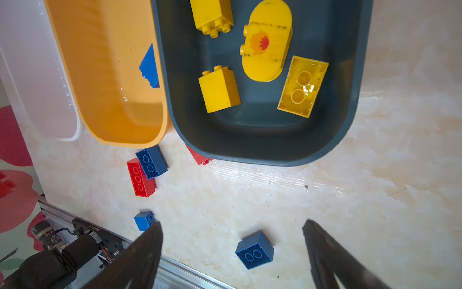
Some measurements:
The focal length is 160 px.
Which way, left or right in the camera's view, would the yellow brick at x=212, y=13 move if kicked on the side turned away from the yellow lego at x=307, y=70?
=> Right.
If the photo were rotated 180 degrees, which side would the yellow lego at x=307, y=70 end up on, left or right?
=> Left.
